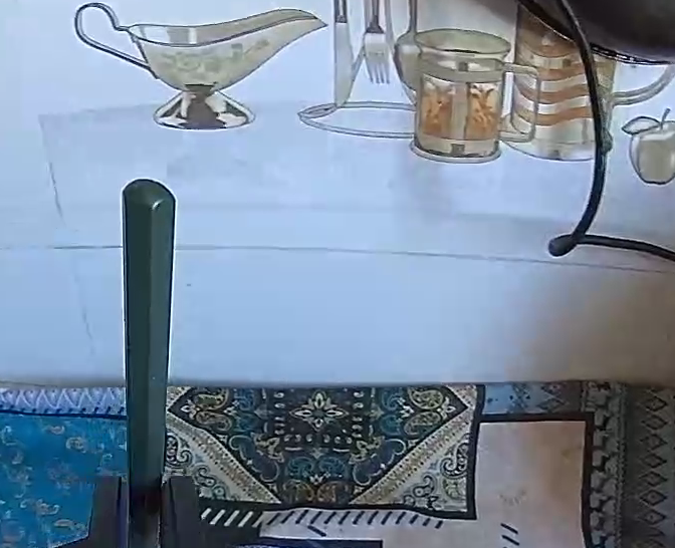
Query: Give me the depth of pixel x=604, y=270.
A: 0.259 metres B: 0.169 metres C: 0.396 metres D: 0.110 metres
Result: C
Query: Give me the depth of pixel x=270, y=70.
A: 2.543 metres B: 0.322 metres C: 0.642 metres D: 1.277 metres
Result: B
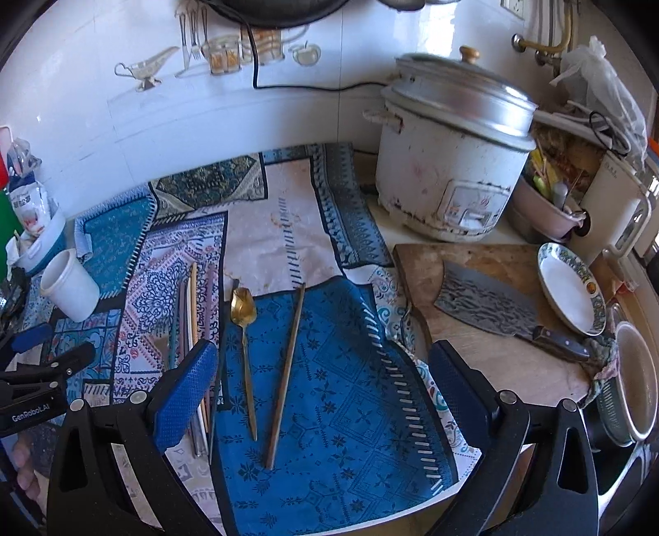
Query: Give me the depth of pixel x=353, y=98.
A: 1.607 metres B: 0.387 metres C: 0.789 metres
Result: B
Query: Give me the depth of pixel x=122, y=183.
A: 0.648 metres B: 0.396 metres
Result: B
